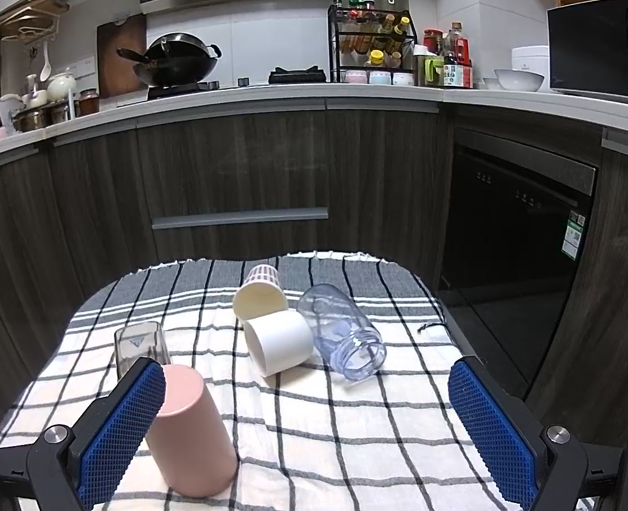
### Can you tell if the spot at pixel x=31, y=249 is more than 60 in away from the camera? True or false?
false

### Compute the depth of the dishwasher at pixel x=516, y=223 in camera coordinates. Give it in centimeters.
71.5 cm

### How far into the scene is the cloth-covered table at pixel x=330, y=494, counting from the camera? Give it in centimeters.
24.5 cm

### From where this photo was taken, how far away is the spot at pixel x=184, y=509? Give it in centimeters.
22.3 cm

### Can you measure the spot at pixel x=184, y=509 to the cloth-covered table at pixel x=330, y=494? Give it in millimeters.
127 mm

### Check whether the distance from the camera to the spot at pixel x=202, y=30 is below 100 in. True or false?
true

